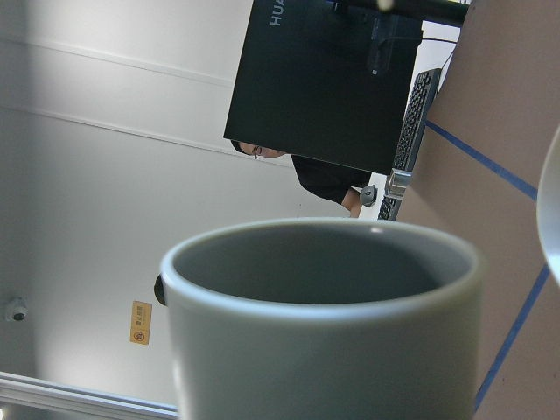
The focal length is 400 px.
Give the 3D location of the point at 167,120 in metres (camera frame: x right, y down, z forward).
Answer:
(-0.738, -0.574, 2.632)

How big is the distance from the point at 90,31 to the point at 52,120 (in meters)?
0.638

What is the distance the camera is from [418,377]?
9.0cm

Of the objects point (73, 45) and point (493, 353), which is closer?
point (493, 353)

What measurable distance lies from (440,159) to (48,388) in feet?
3.234

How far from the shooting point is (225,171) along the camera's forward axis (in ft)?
8.972

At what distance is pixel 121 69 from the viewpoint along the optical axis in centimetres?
253.5

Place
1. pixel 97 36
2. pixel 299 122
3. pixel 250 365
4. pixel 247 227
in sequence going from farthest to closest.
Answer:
pixel 97 36
pixel 299 122
pixel 247 227
pixel 250 365

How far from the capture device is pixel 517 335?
1.198 feet

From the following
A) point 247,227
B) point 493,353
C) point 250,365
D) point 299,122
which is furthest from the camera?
point 299,122

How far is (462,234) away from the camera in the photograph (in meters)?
0.505

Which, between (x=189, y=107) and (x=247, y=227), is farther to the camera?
(x=189, y=107)

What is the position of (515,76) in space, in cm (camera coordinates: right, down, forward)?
(26.5, -14.9, 45.6)

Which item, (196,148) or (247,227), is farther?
(196,148)

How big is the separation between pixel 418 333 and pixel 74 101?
116.60 inches

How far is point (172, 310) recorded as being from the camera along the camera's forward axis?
97 mm

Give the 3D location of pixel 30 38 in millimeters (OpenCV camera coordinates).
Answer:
(-1553, -1057, 2492)

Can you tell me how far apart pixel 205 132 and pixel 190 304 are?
2.652 metres

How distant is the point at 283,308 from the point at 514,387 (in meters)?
0.366

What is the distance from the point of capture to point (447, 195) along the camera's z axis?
0.570m

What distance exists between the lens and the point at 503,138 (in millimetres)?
456

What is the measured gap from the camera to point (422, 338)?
0.290 feet

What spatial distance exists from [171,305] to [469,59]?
2.041ft
